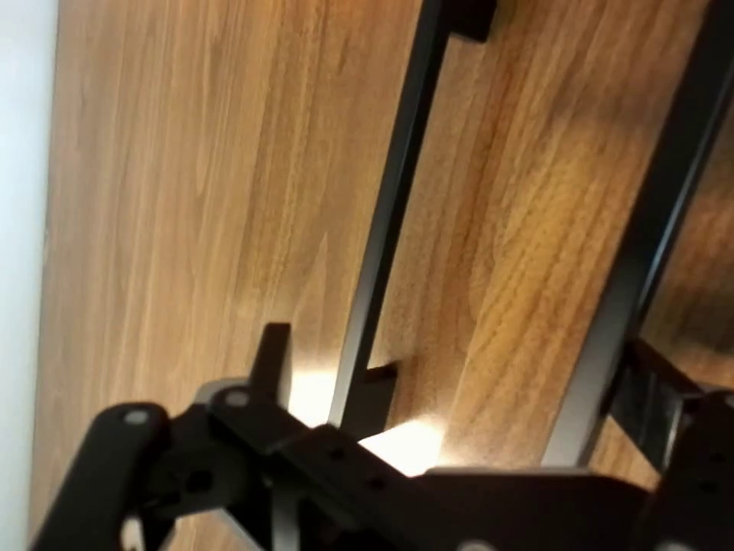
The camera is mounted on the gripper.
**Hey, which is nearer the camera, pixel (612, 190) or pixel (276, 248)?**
pixel (612, 190)

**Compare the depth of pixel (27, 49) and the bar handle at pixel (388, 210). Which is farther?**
pixel (27, 49)

